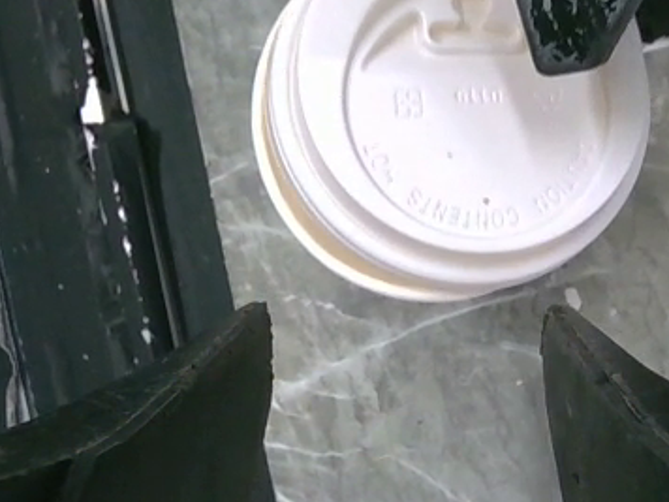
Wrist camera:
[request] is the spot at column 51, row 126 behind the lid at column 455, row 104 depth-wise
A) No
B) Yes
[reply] B
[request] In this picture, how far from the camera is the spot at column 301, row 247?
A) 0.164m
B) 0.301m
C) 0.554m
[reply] B
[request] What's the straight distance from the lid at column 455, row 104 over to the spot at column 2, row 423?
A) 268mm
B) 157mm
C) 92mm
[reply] A
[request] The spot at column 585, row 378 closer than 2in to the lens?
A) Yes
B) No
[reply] B
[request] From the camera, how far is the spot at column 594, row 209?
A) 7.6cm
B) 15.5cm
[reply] B
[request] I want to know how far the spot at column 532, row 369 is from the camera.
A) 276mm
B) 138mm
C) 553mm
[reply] A
